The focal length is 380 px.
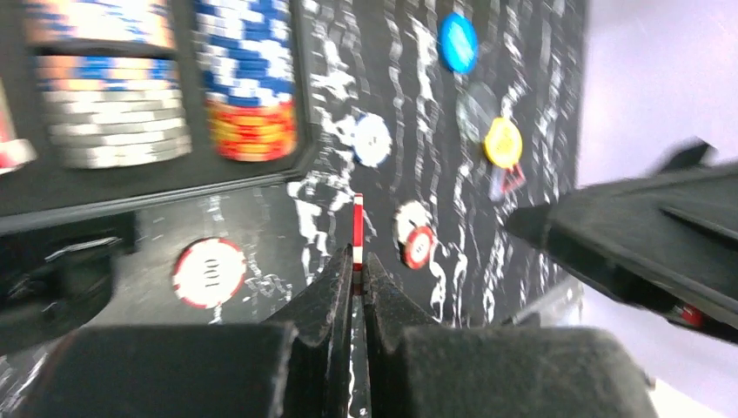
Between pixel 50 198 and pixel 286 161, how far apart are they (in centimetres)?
9.3

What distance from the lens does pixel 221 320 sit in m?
0.224

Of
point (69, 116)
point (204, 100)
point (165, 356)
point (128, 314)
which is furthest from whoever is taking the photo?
point (128, 314)

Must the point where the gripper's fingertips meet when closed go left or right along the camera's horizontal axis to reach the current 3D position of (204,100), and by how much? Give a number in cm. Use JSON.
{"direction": "left", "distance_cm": 6.2}

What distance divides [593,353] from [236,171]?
0.516 feet

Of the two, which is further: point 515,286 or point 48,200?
point 515,286

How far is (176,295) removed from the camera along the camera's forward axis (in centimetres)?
20.5

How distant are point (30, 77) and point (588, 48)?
27.04 inches

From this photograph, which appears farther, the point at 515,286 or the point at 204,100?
the point at 515,286

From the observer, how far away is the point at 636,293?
195mm

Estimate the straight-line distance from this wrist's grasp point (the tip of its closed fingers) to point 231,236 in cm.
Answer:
10.5

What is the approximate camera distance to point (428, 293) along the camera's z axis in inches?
14.39

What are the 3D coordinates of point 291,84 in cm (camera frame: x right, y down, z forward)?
(-3.2, -5.8, 17.1)

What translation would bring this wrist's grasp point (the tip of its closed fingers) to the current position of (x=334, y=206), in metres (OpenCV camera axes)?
(-0.018, -0.022, 0.124)

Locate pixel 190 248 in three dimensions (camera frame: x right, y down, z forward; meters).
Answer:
(-0.094, 0.020, 0.206)

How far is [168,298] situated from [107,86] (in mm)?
123

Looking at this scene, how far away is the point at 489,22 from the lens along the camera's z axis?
383 millimetres

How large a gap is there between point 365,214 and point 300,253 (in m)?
0.064

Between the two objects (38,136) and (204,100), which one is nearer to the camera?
(38,136)

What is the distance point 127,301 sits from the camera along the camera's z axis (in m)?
0.189

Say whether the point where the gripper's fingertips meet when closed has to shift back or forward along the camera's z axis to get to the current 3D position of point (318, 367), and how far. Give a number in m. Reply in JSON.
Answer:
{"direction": "back", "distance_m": 0.102}

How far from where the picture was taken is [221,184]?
0.531 feet

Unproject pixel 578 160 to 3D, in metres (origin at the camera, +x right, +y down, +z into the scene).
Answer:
(0.352, -0.085, 0.608)

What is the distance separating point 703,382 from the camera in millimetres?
576

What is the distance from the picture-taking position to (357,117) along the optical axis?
0.911 feet

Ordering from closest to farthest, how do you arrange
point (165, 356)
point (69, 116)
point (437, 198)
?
point (165, 356), point (69, 116), point (437, 198)

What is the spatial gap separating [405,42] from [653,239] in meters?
0.237
